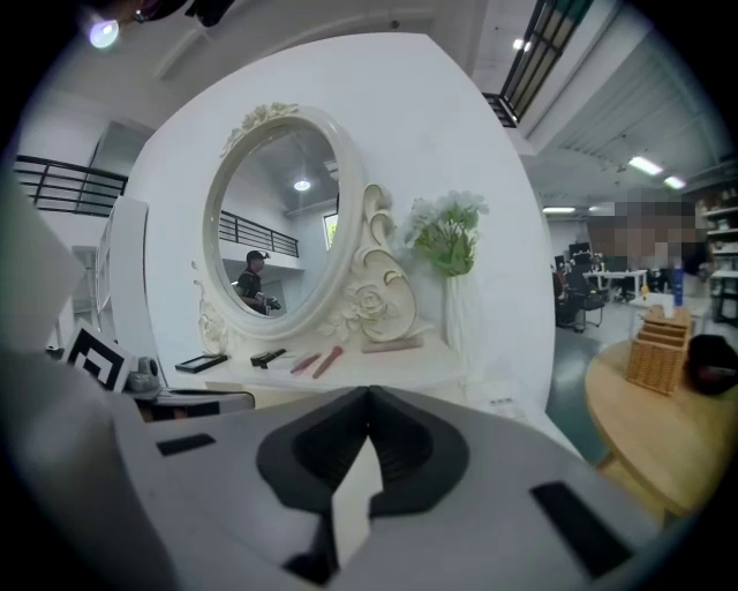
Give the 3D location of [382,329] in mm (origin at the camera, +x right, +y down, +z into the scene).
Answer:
(23, 60, 331)

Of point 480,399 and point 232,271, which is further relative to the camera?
point 232,271

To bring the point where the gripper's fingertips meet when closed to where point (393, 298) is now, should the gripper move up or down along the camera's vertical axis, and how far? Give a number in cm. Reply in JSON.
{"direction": "up", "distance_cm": 5.4}

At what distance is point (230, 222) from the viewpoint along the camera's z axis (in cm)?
42.0

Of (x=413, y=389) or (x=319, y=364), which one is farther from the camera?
(x=319, y=364)

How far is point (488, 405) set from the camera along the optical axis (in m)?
0.214

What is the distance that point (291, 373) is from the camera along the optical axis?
28.0 centimetres

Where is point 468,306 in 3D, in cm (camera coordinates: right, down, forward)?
(16.2, 1.3, 26.3)

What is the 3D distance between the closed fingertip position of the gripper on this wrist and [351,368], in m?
0.182

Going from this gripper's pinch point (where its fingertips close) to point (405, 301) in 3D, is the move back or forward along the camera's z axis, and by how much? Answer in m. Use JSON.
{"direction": "forward", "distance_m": 0.212}

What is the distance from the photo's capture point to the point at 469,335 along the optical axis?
10.37 inches

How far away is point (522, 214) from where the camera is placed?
296 mm

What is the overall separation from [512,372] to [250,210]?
750 millimetres

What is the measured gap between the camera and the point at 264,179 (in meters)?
0.391

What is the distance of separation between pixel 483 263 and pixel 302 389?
1.352 ft

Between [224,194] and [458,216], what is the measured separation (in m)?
0.670

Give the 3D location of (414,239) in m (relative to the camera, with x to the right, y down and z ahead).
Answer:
(0.069, -0.093, 0.260)

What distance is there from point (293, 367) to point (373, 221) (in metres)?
0.314

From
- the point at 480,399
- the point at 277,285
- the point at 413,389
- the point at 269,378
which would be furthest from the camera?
the point at 277,285

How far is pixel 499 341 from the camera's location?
31.3 cm

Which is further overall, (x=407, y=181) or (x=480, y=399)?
(x=407, y=181)

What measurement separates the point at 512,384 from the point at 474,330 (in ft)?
0.421

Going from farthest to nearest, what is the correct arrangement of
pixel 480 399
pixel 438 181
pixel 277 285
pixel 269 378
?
pixel 277 285
pixel 438 181
pixel 269 378
pixel 480 399

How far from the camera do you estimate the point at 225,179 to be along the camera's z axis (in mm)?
396

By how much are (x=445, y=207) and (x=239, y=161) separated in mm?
635

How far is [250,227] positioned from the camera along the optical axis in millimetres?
411

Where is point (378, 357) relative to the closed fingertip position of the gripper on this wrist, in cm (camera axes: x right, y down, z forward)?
(2.2, 5.3, 19.9)
